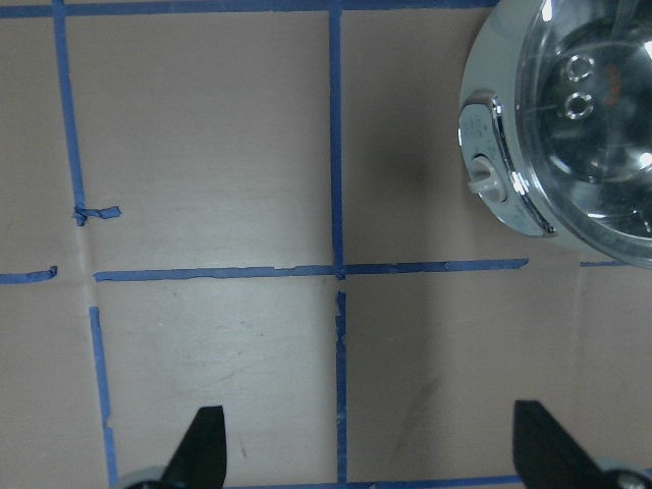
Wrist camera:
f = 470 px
Can you tell me whether the spot at (x=590, y=371) or the spot at (x=292, y=70) is closer to the camera? Reply in plain English. Answer: Comparing the spot at (x=590, y=371) with the spot at (x=292, y=70), the nearer to the camera is the spot at (x=292, y=70).
Quick one: depth of the spot at (x=413, y=368)? Measure in cm. Reply in plain English. Answer: The distance between the lens and the spot at (x=413, y=368) is 47.4 centimeters.
Looking at this photo, what's the depth of the spot at (x=216, y=229)? Measure in cm. Reply in plain English. Answer: The camera sees the spot at (x=216, y=229) at a depth of 44.1 centimeters.
